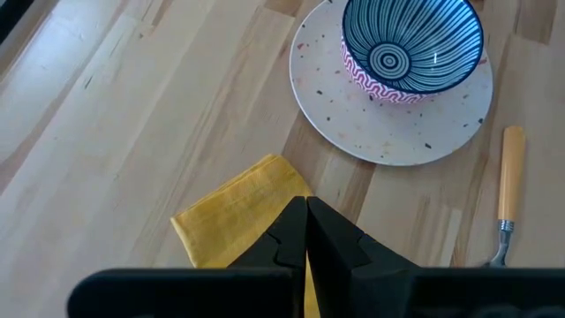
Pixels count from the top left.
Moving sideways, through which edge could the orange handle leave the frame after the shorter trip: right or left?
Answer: right
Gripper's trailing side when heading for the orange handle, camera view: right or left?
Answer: left
